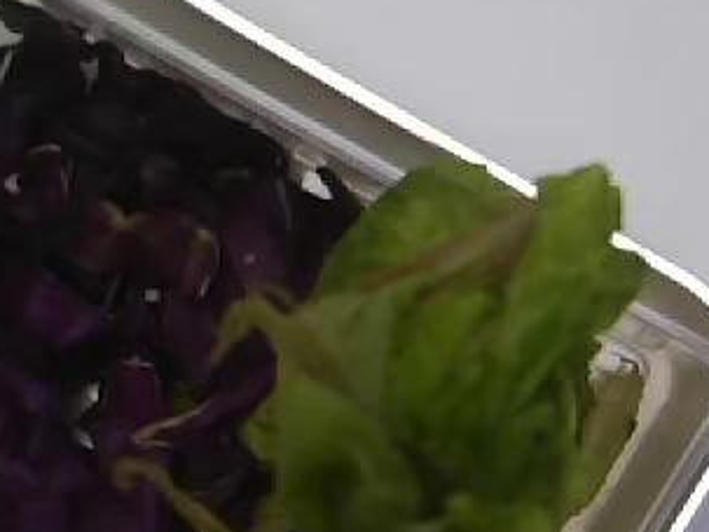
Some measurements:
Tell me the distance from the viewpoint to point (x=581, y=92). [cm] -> 28.3 cm
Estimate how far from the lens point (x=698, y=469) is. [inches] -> 10.5 in
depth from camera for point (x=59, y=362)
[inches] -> 10.6 in
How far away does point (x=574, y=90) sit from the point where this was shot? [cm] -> 28.3 cm
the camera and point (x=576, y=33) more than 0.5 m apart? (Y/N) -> N
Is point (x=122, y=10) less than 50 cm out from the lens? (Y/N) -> Y
